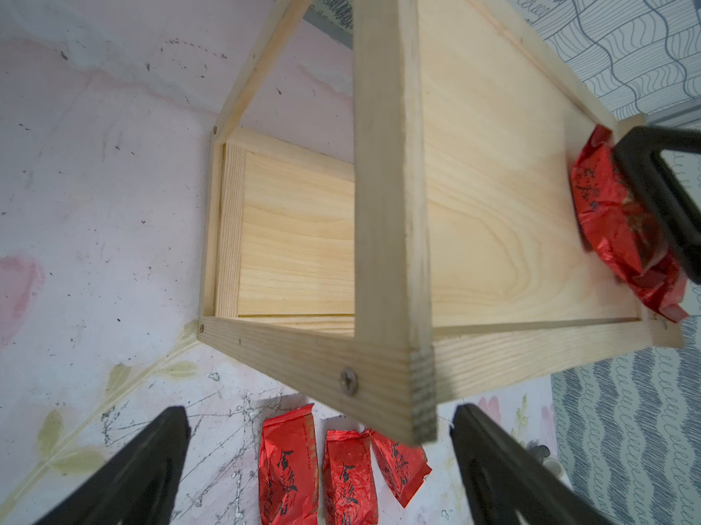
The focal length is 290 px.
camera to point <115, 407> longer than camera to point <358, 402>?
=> Yes
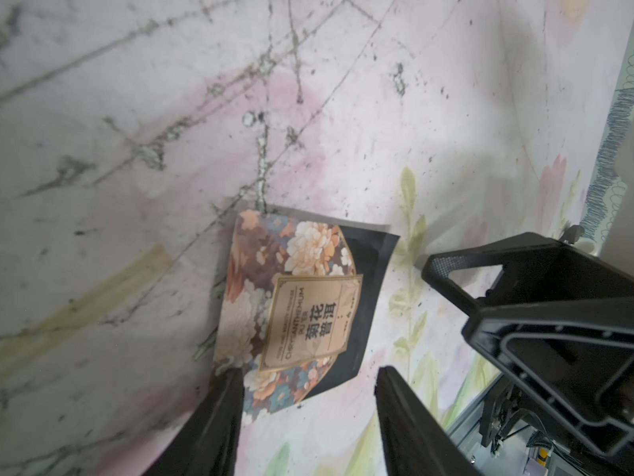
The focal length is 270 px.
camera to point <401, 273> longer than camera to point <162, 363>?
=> Yes
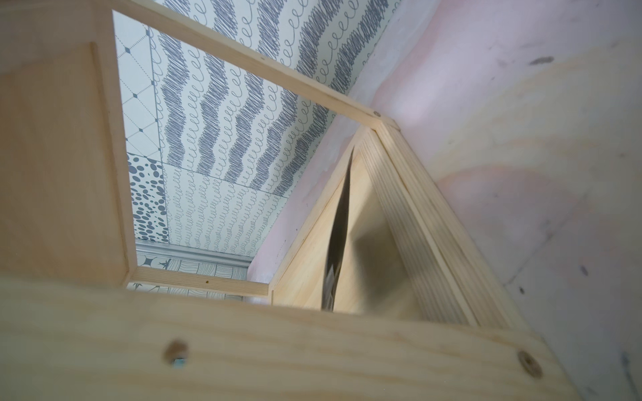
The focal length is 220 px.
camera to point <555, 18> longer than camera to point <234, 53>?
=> No
